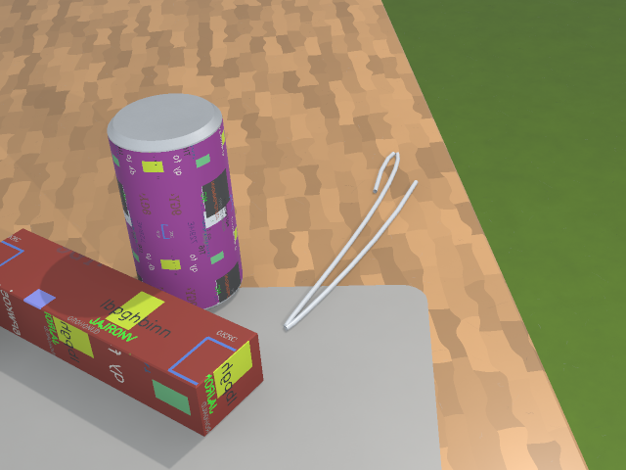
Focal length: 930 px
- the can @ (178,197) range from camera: 0.523 meters
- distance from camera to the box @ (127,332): 0.508 meters
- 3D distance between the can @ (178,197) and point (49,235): 0.176 meters
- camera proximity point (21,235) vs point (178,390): point (178,390)
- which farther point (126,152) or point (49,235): point (49,235)
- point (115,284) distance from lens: 0.544 meters
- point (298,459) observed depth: 0.473 meters
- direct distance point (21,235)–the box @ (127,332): 0.132 meters
